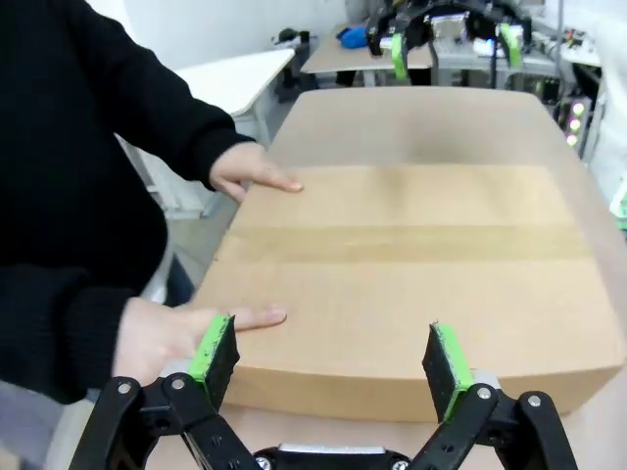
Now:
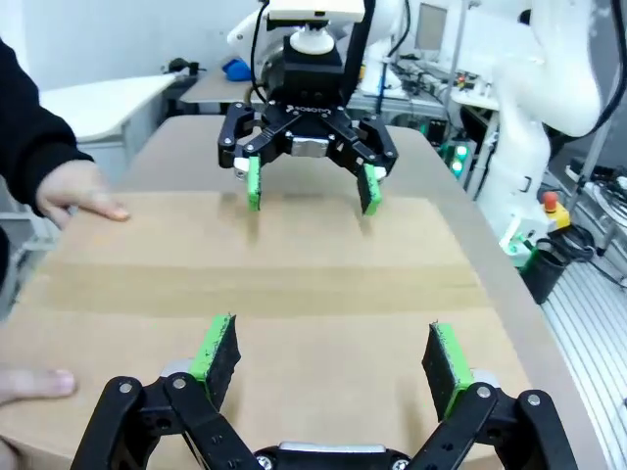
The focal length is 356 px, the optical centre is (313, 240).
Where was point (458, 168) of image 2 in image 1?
[575, 126]
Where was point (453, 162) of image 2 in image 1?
[569, 119]
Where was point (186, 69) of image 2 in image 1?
[298, 38]
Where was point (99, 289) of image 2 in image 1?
[285, 245]
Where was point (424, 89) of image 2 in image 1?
[535, 47]
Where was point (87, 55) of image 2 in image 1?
[198, 35]
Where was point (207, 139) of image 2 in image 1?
[340, 112]
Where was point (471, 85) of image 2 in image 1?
[579, 42]
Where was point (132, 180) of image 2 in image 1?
[278, 153]
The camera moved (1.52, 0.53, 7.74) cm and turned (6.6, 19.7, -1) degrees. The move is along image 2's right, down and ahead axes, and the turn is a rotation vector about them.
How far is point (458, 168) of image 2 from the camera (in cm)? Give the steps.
Same point in image 1: (575, 126)
Lens distortion: too large to triangulate
Estimated depth ≈ 204.6 cm
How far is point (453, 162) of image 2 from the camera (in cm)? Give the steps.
Same point in image 1: (569, 119)
Lens distortion: too large to triangulate
Estimated depth ≈ 202.8 cm
